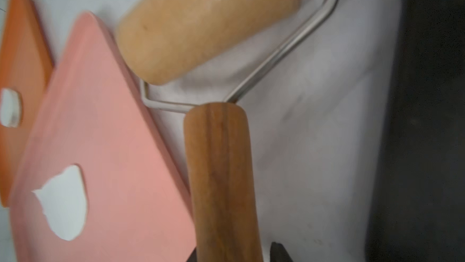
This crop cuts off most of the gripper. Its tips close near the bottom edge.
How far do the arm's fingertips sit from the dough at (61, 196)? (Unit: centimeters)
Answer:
about 25.4 cm
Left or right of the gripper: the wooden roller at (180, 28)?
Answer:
left
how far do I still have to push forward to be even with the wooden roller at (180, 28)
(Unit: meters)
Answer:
about 0.037 m
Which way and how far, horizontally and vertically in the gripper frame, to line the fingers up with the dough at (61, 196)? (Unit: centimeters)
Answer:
left by 22.2 cm, down by 5.6 cm
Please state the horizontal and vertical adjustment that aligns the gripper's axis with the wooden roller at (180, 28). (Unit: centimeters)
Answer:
left by 2.9 cm, up by 9.9 cm
